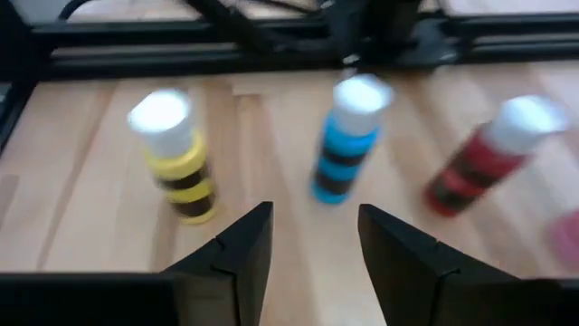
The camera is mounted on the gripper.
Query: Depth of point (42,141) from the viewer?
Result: Approximately 0.25 meters.
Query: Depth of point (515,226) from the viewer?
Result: Approximately 0.23 meters.
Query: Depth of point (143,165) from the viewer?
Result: Approximately 0.24 meters.
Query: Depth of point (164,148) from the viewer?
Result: Approximately 0.14 meters.
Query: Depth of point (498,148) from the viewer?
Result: Approximately 0.16 meters.
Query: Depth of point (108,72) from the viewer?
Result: Approximately 0.29 meters.
